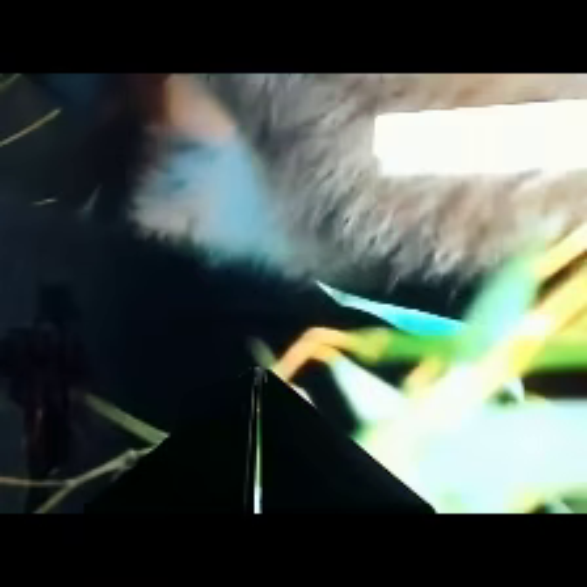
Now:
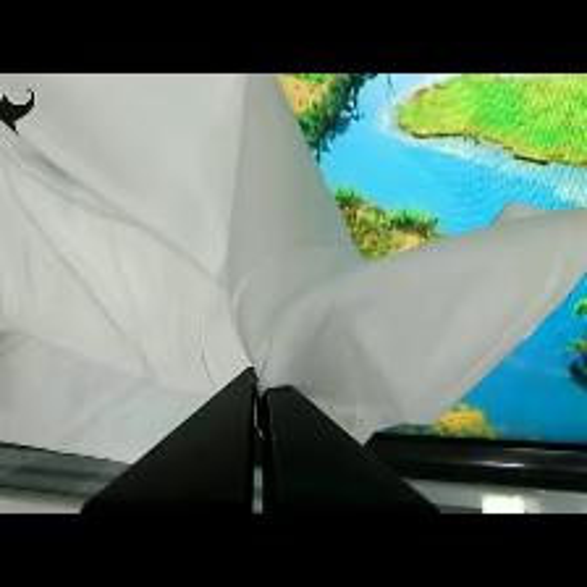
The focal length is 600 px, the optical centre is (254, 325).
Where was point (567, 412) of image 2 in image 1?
out of view
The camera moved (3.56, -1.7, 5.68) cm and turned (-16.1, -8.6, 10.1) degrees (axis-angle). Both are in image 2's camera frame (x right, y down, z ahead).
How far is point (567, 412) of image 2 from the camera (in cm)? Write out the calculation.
Same point in image 1: out of view, so can't triangulate
Estimated depth ≈ 33.6 cm
